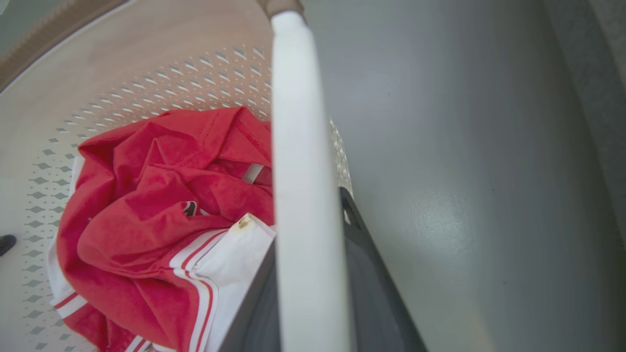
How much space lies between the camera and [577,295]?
6.65 inches
